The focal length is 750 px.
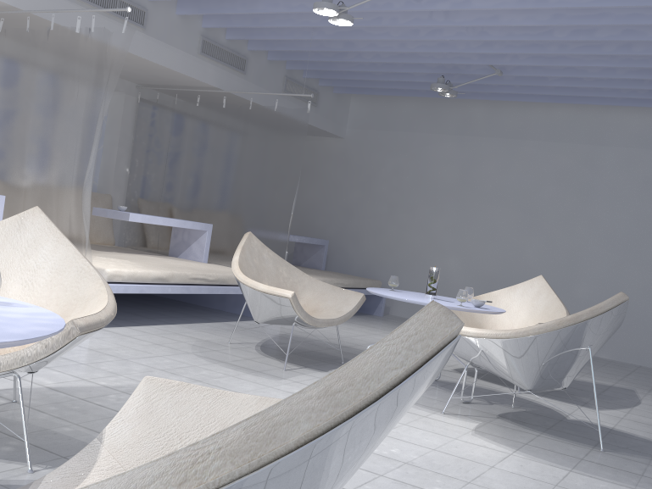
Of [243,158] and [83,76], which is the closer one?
[83,76]

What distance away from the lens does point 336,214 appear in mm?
9203

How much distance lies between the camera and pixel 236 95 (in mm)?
7233

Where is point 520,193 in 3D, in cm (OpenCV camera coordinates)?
(208, -54, 813)

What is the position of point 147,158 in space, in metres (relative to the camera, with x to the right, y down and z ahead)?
(-1.73, -0.84, 7.31)

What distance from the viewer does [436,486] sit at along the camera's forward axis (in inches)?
103

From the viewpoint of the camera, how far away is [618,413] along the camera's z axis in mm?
4625

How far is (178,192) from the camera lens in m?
7.12

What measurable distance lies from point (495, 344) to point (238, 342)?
2067 millimetres

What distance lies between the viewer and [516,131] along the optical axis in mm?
8198

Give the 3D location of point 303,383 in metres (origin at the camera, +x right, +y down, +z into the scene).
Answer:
(-0.12, 0.75, 4.05)

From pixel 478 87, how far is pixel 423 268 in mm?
2139

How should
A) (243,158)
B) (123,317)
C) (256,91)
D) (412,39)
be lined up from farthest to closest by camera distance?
(256,91)
(243,158)
(412,39)
(123,317)

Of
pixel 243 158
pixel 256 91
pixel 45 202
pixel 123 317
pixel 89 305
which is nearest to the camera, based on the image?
pixel 89 305

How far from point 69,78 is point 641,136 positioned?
5534 millimetres

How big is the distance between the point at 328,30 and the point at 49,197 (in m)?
2.87

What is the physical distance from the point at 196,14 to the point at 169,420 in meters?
5.69

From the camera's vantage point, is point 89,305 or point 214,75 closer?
point 89,305

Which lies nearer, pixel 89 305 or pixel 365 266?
pixel 89 305

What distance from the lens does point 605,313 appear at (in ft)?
11.5

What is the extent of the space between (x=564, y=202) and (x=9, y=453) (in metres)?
6.69

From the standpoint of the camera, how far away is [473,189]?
8391mm

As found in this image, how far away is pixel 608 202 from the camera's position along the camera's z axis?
7.70m
